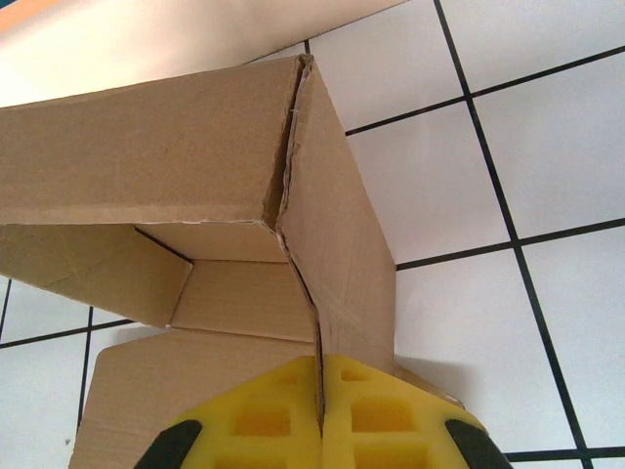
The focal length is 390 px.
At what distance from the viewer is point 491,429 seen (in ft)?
0.603

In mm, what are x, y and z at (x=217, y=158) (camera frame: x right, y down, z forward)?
(-22, -19, 91)

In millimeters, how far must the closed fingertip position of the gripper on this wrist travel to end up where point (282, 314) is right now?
147

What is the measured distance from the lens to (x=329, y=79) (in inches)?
11.24

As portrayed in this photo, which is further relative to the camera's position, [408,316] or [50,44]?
[50,44]

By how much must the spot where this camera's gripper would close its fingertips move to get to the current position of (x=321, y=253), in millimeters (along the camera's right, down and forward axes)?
(1, -30, 11)

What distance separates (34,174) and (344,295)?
0.100 m

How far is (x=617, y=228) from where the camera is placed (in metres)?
0.192

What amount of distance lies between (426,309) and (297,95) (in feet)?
0.501

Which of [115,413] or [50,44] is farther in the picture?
[50,44]

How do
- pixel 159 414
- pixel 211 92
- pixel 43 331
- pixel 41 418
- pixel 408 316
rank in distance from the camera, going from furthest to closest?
pixel 43 331 → pixel 41 418 → pixel 159 414 → pixel 408 316 → pixel 211 92

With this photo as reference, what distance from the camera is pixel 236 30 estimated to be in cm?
29.3

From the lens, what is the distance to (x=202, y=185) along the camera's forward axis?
8.8 cm

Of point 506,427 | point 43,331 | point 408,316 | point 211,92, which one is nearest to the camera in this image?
point 211,92

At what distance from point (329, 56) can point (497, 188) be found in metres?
0.162

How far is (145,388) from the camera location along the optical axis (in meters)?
0.254

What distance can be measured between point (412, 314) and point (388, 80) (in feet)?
0.529

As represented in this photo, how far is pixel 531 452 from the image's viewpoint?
0.577 ft

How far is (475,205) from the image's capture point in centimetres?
22.0

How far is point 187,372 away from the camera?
0.248 meters

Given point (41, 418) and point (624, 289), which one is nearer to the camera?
point (624, 289)

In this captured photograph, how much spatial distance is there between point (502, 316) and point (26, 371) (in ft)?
1.127

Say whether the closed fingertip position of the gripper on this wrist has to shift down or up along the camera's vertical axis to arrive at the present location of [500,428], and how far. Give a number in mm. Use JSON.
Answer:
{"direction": "down", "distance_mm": 56}

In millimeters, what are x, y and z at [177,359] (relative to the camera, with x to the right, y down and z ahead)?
(-89, 79, 253)

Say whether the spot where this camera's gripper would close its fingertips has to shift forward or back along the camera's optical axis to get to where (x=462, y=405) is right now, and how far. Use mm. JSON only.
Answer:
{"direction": "forward", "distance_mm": 98}

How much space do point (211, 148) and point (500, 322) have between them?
0.564 feet

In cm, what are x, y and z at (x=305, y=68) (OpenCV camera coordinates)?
(-0.2, -4.4, 10.0)
